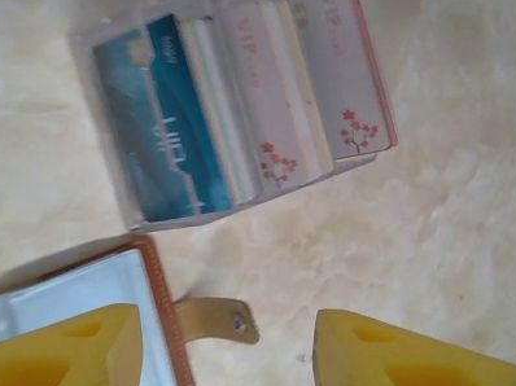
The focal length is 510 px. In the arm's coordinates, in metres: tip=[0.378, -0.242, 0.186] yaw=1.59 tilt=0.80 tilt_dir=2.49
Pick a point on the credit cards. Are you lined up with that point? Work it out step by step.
Credit cards: pixel (234, 109)
Where the gripper would land if lowered vertically: (31, 264)
Gap right in the picture ≈ 0.071 m
Gap up in the picture ≈ 0.071 m
Picture right, in the arm's axes = (cos(yaw), sin(yaw)) = (cos(1.59), sin(1.59)) = (-0.019, 1.000)
Picture up, in the arm's axes = (-sin(yaw), cos(yaw)) = (-1.000, -0.019)
Move = gap right × picture right + gap up × picture up = 0.071 × (-0.019, 1.000) + 0.071 × (-1.000, -0.019) = (-0.072, 0.070) m
Target = tip + move = (0.378, -0.242) + (-0.072, 0.070) = (0.306, -0.172) m
Length of the move = √((-0.072)² + 0.070²) = 0.100 m
Lined up (within 0.02 m)? 0.100 ≥ 0.02, so no
